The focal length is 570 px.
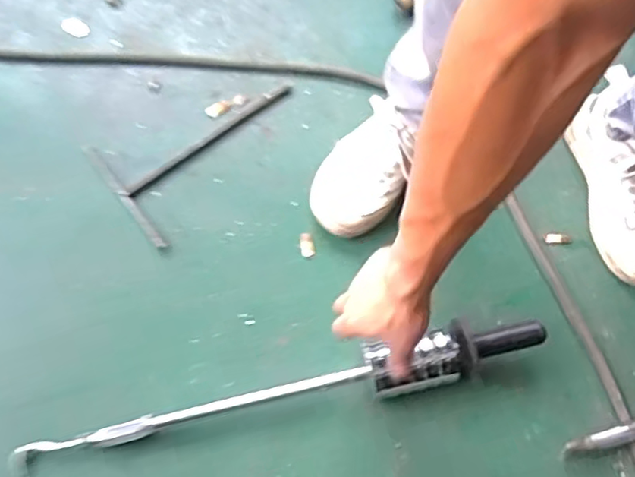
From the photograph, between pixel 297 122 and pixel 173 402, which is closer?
pixel 173 402

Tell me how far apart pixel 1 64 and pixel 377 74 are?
0.556 m

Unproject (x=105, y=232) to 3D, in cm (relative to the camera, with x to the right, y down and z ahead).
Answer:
(-28.2, -0.8, 74.6)

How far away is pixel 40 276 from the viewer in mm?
727

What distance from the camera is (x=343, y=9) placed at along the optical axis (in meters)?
0.906

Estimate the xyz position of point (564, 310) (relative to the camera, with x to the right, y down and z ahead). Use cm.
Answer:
(31.5, 9.2, 75.3)

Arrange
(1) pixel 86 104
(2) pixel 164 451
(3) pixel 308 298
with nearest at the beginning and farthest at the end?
(2) pixel 164 451, (3) pixel 308 298, (1) pixel 86 104

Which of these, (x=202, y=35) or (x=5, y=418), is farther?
(x=202, y=35)

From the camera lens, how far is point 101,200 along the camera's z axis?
0.759m

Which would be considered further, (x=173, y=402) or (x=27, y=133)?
(x=27, y=133)

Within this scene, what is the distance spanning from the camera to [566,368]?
0.721m

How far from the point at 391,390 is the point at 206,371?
0.732 ft

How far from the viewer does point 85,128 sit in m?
0.794

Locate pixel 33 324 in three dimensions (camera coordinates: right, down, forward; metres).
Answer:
(-0.358, 0.108, 0.704)

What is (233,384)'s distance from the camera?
688 millimetres

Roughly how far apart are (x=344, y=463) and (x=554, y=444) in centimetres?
24.7

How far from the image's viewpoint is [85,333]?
0.699 metres

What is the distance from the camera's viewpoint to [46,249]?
738 millimetres

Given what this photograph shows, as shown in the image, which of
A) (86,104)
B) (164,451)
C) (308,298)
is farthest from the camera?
(86,104)

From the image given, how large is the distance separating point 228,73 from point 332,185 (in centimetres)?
24.4

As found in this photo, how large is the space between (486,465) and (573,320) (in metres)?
0.218

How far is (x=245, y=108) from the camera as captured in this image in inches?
31.97

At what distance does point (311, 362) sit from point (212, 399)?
0.127 meters
